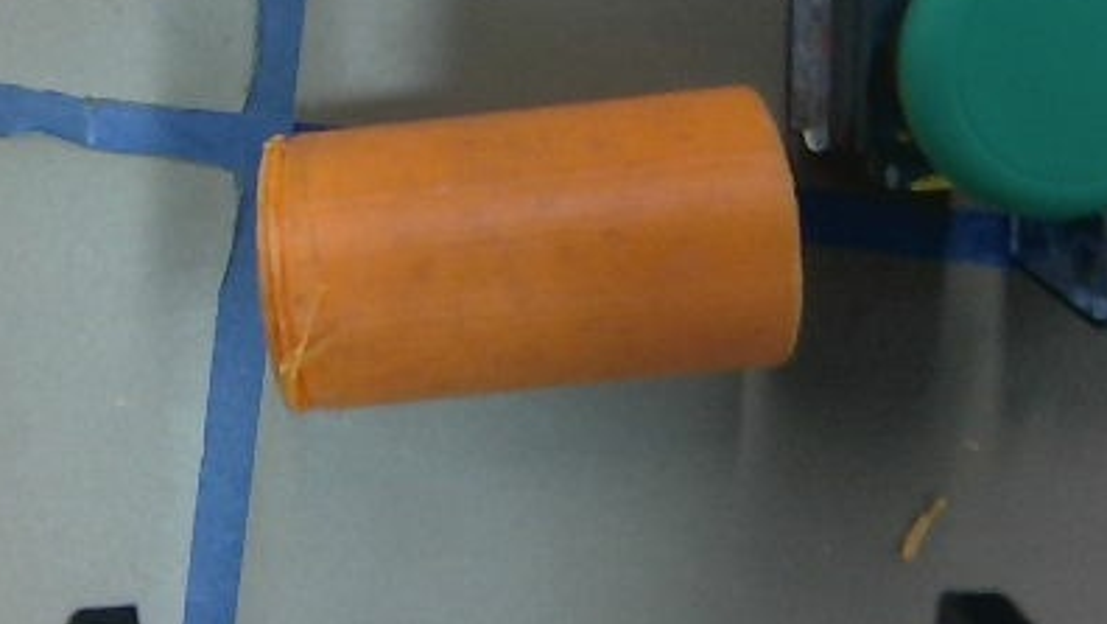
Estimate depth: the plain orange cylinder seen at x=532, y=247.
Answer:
194 mm
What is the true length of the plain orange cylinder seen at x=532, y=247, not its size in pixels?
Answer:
80 mm
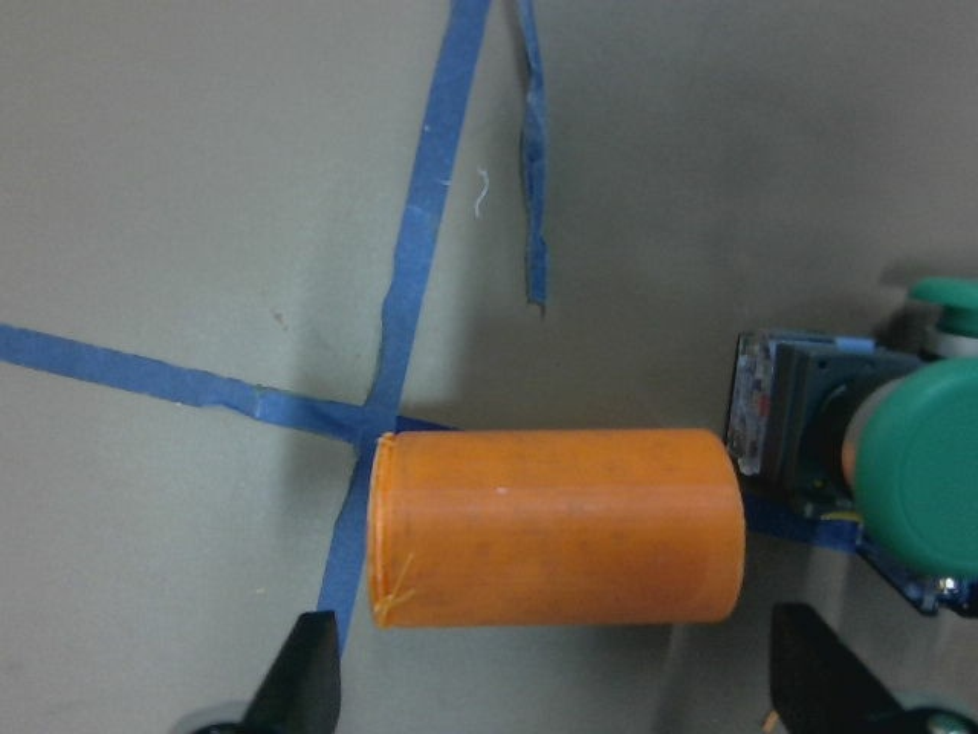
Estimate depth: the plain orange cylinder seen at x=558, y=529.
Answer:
151 mm
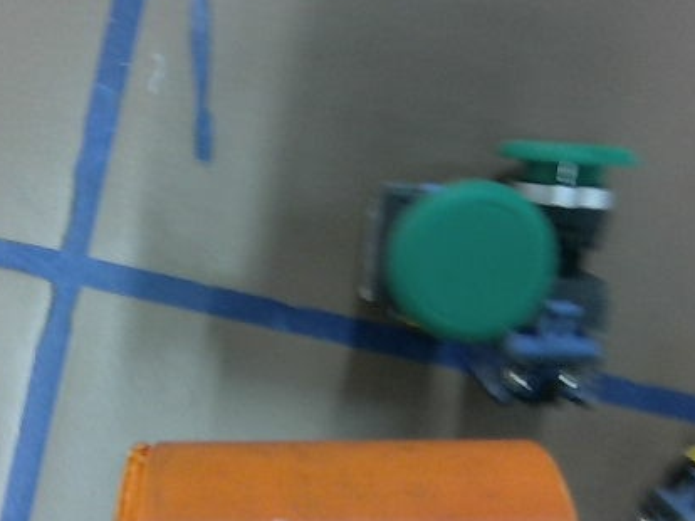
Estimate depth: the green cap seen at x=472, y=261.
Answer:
181 mm
